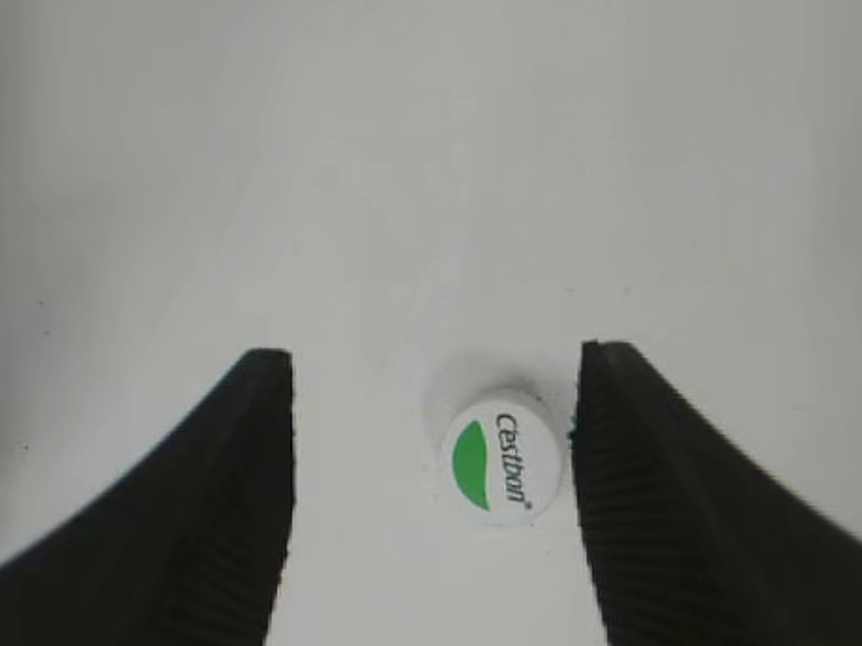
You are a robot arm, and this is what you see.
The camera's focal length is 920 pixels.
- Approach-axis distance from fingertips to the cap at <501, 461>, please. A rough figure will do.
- 8 cm.
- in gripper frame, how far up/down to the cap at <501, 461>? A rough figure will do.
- Down by 7 cm.
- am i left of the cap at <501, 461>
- Yep.
